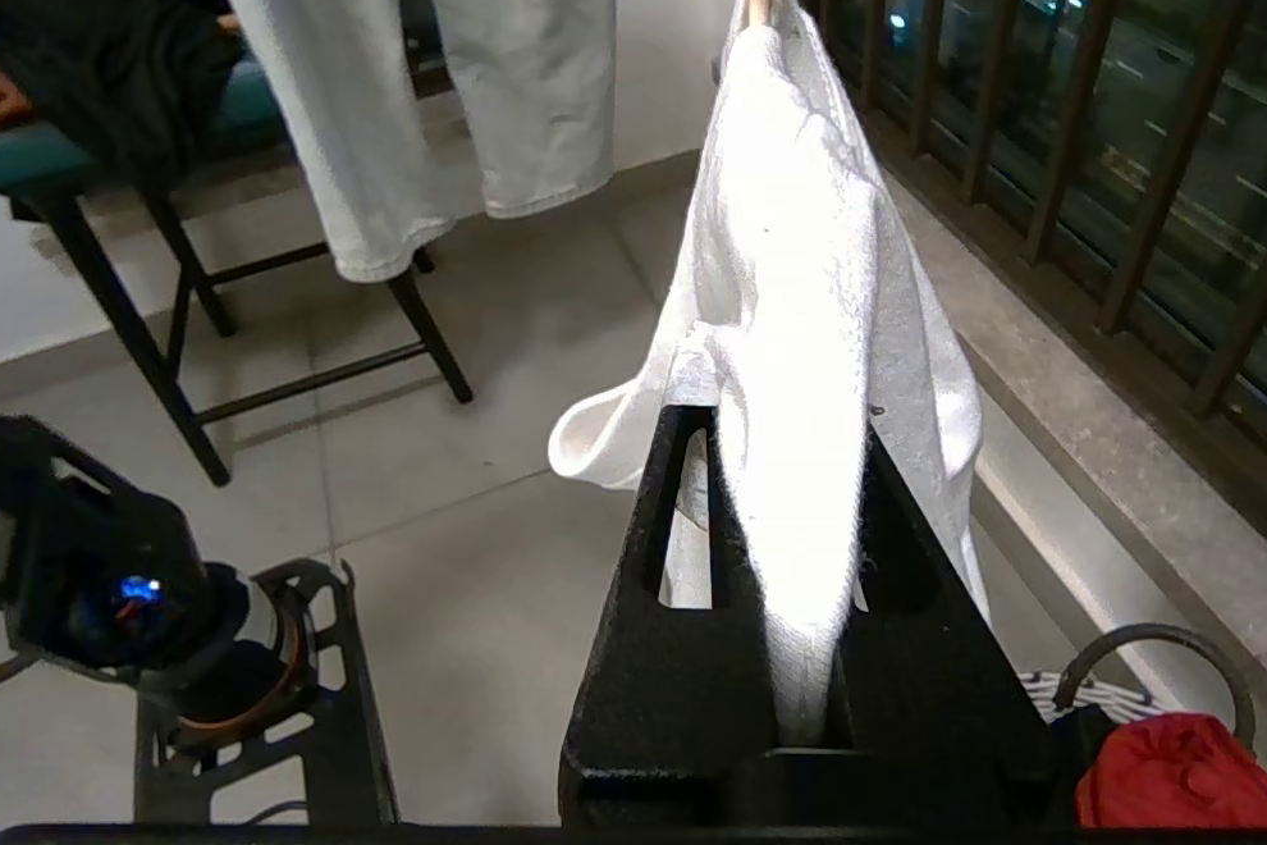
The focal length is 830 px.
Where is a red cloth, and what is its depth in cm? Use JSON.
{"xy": [1175, 779], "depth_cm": 53.3}
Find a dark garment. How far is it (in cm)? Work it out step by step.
Position in the image: (111, 46)
Edge pixels: (24, 95), (215, 15)
Size in the image = sqrt((215 - 24)**2 + (95 - 15)**2) = 207 px
Actual size ~ 21.4 cm
Distance from the camera = focal length * actual size / size in the image = 830 * 21.4 / 207 = 85.8 cm
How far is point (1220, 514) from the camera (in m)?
0.725
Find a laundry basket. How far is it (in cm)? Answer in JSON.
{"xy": [1067, 689], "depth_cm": 60.6}
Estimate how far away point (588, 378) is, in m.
1.323
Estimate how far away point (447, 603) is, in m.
1.030
